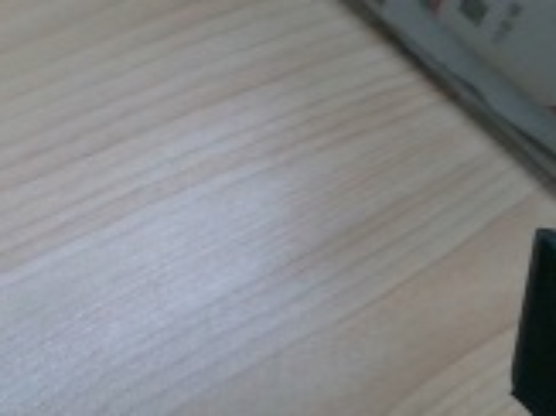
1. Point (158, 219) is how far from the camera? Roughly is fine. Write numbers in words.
One hundred sixty-six millimetres
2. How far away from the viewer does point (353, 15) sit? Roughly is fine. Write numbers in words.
Two hundred twenty millimetres
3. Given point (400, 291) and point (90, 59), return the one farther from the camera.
Point (90, 59)
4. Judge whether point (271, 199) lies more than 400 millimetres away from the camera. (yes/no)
No
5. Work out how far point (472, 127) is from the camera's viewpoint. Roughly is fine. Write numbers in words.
Two hundred millimetres
